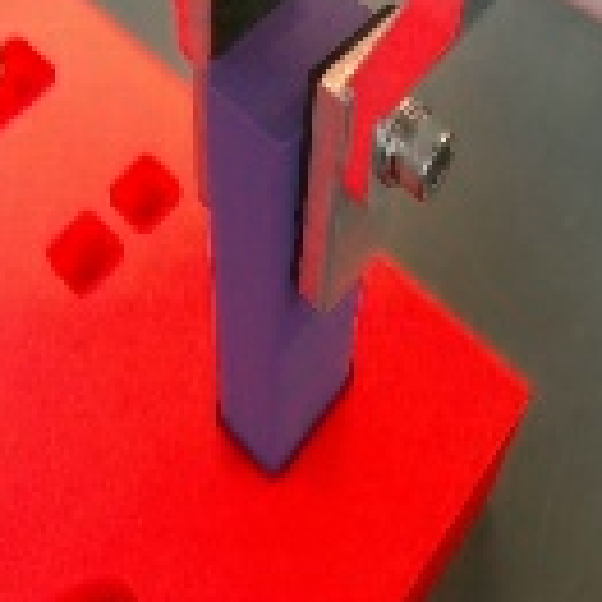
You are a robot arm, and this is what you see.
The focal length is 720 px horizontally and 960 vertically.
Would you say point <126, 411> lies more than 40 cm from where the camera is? No.
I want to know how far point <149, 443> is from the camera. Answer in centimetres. Maybe 18.5 cm.
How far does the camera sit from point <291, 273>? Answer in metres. It's 0.144 m away.
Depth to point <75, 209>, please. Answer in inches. 8.7 in, roughly.
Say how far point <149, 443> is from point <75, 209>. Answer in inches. Around 2.7 in, point to point.
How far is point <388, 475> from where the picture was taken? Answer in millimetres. Maybe 185 mm.
